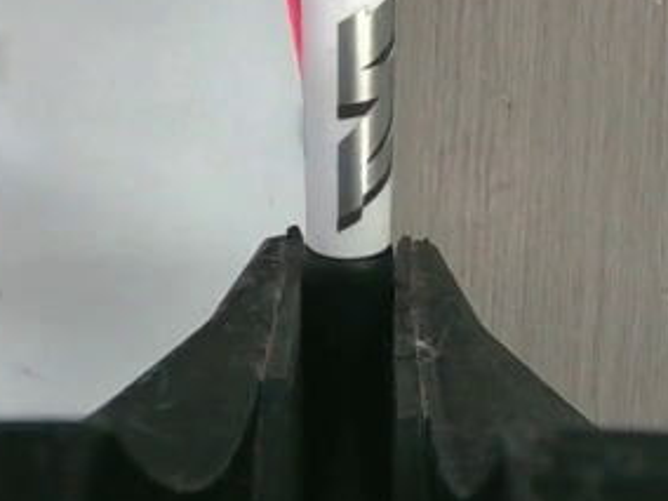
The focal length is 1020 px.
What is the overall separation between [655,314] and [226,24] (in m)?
0.197

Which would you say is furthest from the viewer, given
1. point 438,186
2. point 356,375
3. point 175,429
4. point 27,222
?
point 438,186

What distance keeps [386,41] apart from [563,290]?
30.0 cm

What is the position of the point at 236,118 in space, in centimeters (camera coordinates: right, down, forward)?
(-3.2, -4.4, 33.8)

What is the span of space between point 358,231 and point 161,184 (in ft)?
0.674

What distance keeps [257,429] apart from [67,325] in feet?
0.676

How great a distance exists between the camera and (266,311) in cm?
11.5

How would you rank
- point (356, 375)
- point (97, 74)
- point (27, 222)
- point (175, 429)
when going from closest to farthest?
point (175, 429) < point (356, 375) < point (27, 222) < point (97, 74)

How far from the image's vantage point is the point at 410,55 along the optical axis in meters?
0.391

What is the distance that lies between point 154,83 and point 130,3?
2.6 centimetres

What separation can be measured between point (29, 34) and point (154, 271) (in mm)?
78

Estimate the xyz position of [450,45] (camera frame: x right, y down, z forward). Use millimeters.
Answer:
(46, -80, 391)

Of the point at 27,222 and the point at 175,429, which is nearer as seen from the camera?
the point at 175,429

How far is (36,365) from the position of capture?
0.899ft

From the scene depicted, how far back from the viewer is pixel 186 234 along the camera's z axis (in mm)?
317

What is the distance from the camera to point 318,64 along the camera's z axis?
0.108 metres

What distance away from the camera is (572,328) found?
394 mm

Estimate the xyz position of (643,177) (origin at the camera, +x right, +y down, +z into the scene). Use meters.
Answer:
(0.121, -0.029, 0.392)

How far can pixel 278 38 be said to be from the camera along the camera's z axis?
1.171ft

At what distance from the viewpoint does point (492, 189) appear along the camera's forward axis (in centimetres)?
39.3

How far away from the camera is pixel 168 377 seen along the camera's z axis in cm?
9.6

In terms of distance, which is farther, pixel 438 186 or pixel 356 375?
pixel 438 186
